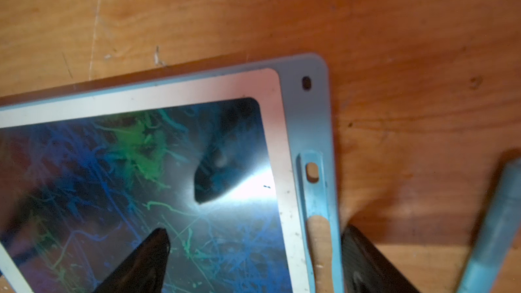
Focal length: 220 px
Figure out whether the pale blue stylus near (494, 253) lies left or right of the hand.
right
